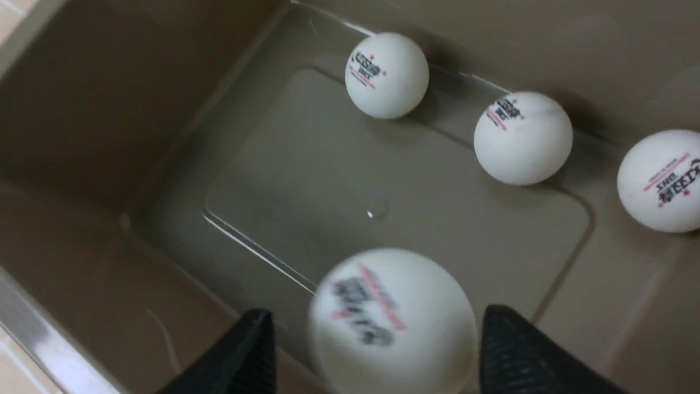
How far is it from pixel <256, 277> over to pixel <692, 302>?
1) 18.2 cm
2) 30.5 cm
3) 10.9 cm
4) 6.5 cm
1)
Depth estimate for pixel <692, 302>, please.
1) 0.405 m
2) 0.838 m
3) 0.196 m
3)
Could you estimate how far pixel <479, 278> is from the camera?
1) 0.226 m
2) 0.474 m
1)
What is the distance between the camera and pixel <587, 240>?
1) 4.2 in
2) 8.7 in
2)
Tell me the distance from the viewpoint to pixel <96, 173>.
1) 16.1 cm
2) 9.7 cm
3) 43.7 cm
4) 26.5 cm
4)
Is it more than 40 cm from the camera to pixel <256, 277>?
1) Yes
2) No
2)
